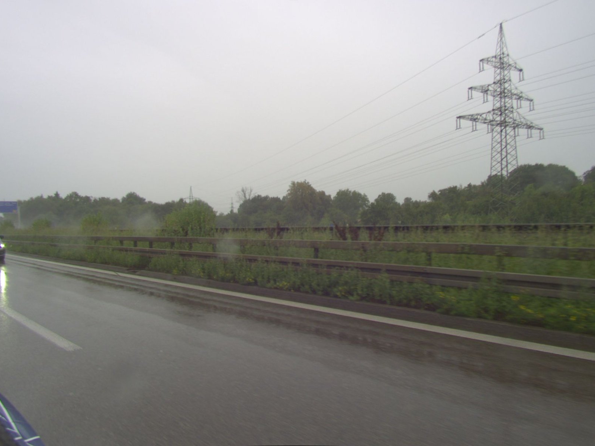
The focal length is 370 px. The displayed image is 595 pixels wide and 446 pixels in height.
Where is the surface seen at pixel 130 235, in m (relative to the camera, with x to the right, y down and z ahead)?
(-7.74, 0.55, 17.17)

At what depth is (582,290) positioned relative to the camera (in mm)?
5115

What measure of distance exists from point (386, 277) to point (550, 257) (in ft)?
8.46

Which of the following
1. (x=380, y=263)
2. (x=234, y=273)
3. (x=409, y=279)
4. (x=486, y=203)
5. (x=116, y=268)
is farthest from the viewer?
(x=486, y=203)

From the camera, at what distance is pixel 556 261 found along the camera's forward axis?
550 cm

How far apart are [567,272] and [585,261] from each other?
0.98 feet

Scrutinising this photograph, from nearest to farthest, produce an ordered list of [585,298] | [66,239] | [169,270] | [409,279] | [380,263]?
[585,298], [409,279], [380,263], [169,270], [66,239]

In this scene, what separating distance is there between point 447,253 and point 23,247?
26.1m

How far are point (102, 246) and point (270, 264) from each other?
35.1 feet

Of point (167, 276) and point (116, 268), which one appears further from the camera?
point (116, 268)

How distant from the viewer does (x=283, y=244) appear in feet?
30.1

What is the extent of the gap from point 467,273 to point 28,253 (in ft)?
84.1

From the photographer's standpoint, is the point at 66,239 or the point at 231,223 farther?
the point at 66,239

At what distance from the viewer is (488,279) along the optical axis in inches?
230

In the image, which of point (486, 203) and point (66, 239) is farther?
point (486, 203)

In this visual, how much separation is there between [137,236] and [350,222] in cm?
1198

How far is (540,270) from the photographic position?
5.61 meters

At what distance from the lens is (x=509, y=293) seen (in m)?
5.69

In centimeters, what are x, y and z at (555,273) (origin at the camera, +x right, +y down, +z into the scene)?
(380, 72, 548)

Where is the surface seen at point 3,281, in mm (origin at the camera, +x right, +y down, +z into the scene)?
(-8590, 1666, 10808)

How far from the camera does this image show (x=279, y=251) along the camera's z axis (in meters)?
9.22

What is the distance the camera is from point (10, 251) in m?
25.4

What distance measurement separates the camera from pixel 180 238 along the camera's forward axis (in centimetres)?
1462
